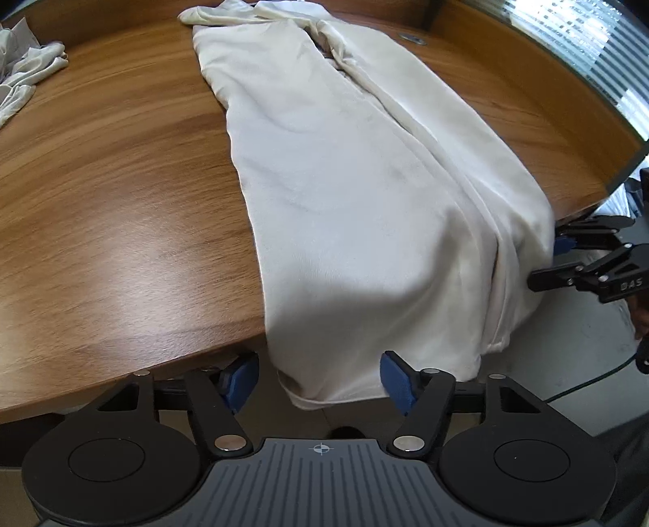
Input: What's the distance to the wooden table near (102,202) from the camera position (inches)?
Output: 5.3 inches.
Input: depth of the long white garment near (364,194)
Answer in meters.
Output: 0.160 meters.
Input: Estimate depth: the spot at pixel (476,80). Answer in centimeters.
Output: 36.2 centimeters.
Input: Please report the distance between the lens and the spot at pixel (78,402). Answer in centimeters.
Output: 9.5 centimeters.
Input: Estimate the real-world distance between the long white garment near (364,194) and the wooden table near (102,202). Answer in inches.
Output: 5.9 inches.
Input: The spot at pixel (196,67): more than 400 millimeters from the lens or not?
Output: Nope.
